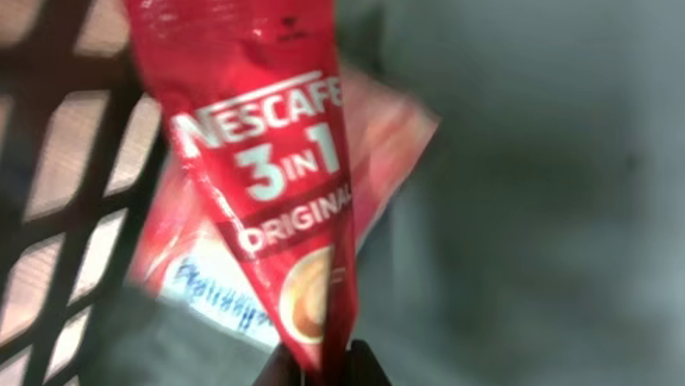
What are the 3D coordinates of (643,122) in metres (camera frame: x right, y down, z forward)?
(0.080, -0.019, 0.124)

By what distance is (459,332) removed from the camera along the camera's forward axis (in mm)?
147

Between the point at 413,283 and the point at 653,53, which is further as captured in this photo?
the point at 413,283

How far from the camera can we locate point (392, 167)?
12.6 cm

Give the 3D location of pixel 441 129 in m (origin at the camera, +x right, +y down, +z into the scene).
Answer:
(0.028, -0.018, 0.131)

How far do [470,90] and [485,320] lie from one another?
0.236 ft

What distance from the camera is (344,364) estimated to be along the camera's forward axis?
0.080 metres

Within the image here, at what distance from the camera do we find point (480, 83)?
4.97 inches

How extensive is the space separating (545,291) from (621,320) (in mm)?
24

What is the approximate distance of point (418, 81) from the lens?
12.8 cm

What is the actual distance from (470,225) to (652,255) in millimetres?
52

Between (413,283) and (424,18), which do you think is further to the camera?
(413,283)

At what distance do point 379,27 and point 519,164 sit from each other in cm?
5.5

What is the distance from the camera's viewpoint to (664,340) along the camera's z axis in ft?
0.454

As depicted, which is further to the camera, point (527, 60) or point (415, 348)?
point (415, 348)

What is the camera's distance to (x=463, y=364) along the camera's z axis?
5.88 inches

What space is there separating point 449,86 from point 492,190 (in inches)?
1.29

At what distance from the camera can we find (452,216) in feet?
0.450

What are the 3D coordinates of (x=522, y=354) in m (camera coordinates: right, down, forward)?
(0.057, 0.052, 0.146)

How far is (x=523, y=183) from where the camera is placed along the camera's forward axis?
0.433 ft
